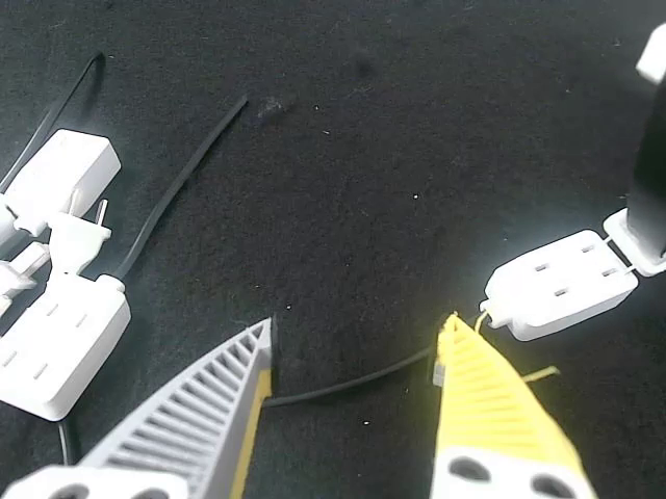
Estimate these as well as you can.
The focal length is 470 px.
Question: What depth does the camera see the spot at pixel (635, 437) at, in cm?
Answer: 16.6 centimeters

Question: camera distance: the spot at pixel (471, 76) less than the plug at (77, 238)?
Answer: no

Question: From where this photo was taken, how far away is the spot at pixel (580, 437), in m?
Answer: 0.167 meters

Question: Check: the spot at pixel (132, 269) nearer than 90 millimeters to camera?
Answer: no

